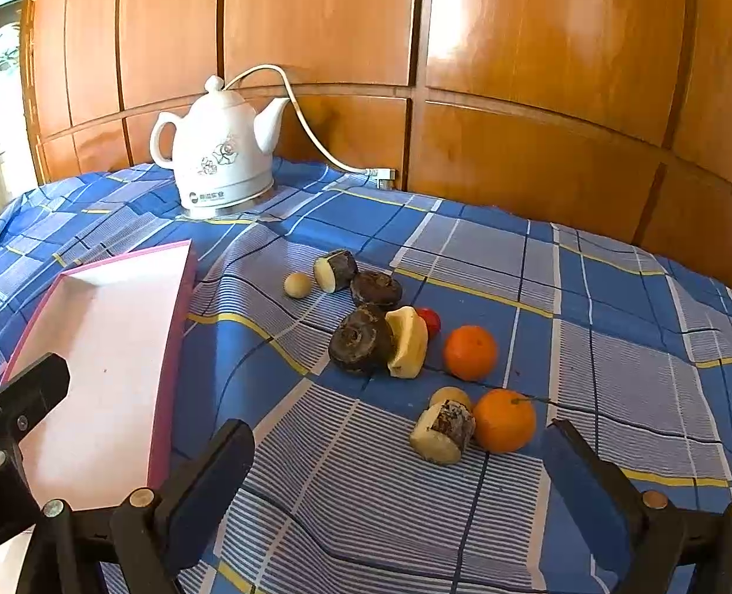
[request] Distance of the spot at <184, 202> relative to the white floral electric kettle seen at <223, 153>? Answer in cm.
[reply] Somewhere around 10.7 cm.
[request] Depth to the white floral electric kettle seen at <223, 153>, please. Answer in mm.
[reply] I'd say 426 mm.
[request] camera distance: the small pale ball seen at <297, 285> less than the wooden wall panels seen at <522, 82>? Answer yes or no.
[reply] Yes.
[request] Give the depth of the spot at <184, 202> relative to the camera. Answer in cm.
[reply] I'd estimate 47.6 cm.
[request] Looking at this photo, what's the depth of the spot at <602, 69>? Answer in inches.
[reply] Close to 13.4 in.
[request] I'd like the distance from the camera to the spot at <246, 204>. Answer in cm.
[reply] Approximately 48.4 cm.
